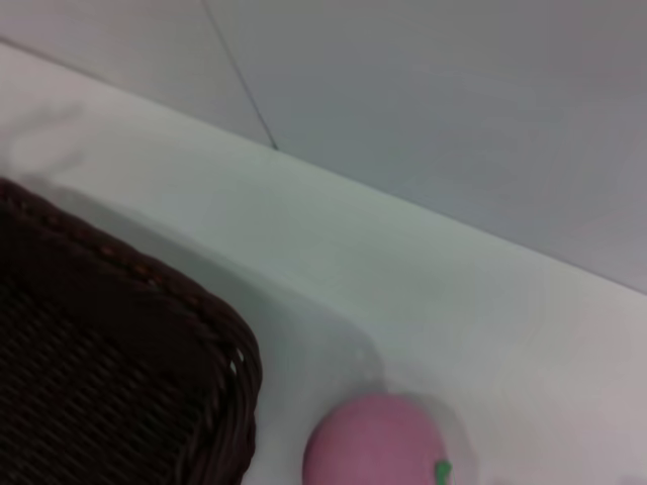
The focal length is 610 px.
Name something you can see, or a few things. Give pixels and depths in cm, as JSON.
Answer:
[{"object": "peach", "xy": [379, 445], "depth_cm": 27.9}]

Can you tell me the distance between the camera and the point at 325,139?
0.361 m

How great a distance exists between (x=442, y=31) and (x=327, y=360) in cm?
18.0

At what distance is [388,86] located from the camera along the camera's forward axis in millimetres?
276

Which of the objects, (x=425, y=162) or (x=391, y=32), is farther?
(x=425, y=162)

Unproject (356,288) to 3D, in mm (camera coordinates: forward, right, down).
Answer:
(348, 15, 25)

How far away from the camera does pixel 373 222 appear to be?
36.9 cm

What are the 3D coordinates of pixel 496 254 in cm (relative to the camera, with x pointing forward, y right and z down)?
(33.9, 9.2, 0.6)

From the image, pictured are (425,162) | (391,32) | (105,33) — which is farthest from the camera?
(105,33)

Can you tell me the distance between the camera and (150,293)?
0.264 metres

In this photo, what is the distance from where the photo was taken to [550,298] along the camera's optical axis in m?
0.318

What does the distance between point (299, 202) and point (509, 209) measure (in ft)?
0.446

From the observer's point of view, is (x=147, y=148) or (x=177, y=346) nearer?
(x=177, y=346)

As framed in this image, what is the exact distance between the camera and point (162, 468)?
1.027 feet

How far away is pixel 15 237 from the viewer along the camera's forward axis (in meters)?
0.329

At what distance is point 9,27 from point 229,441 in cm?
44.8

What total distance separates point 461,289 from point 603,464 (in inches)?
4.18

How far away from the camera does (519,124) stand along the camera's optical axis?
24.8cm
